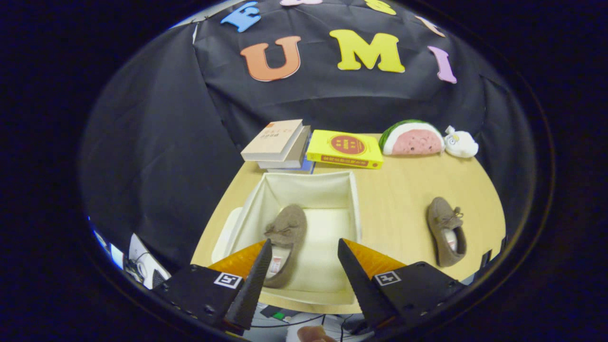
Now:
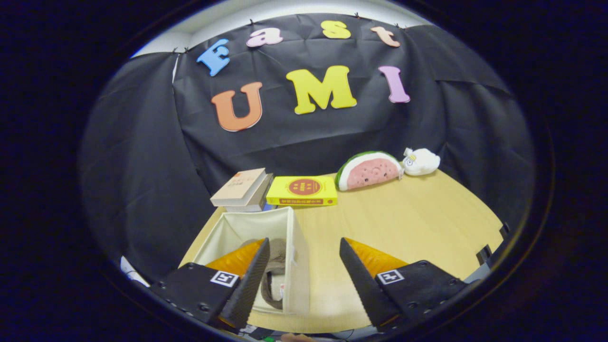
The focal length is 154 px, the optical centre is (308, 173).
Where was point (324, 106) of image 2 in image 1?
[370, 66]
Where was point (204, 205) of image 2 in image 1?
[230, 161]
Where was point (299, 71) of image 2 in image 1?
[344, 30]
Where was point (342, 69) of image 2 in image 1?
[391, 37]
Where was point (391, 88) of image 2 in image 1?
[439, 66]
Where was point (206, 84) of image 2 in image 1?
[234, 39]
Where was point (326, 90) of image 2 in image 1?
[373, 52]
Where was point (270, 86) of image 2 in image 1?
[310, 41]
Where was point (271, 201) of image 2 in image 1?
[312, 157]
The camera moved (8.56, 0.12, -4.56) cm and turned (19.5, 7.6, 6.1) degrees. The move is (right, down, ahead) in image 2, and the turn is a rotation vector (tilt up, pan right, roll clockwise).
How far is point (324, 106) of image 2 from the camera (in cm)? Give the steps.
Match in image 1: (370, 66)
Lens distortion: too large to triangulate
Depth ≈ 76.7 cm
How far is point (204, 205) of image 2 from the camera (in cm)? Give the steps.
Match in image 1: (230, 161)
Lens distortion: too large to triangulate
Depth ≈ 87.2 cm
